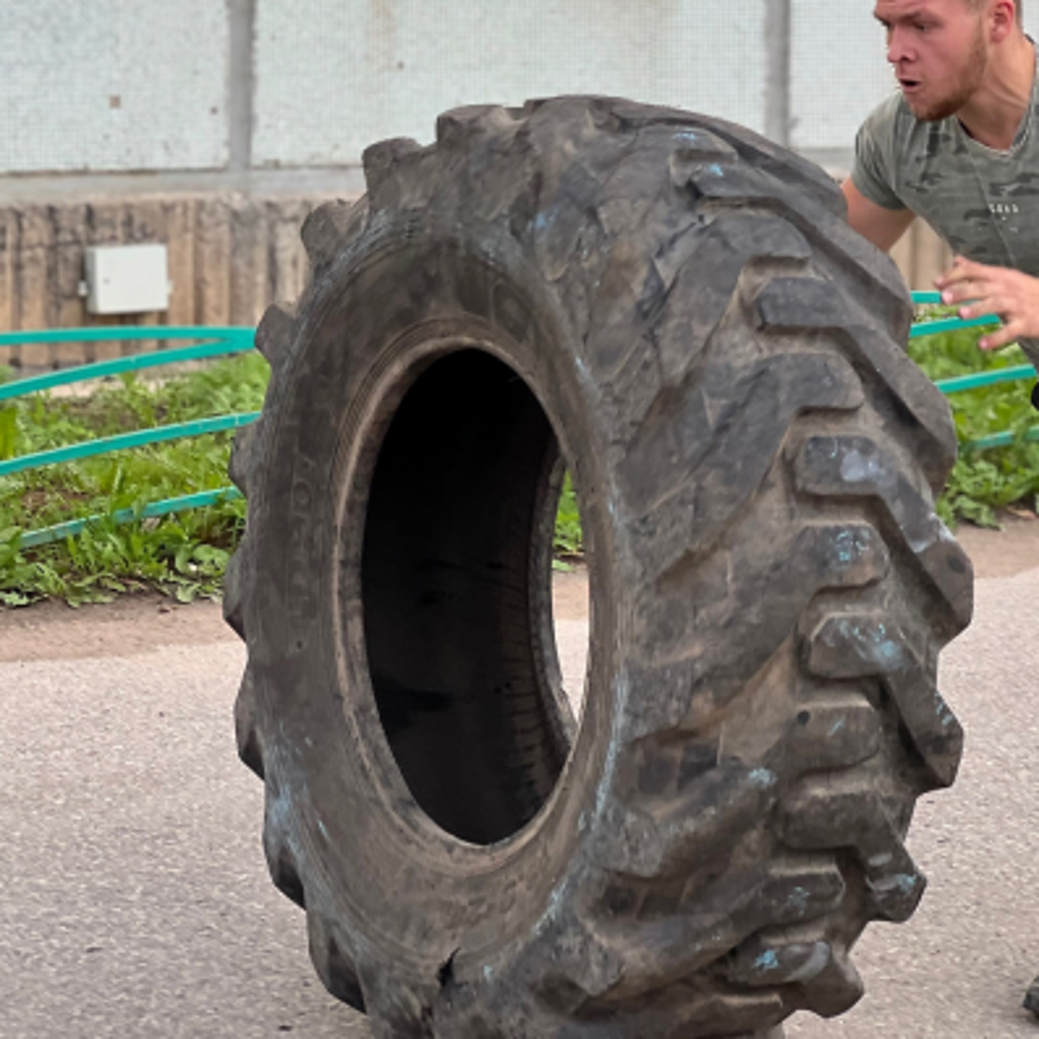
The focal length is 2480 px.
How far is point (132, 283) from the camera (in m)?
9.477
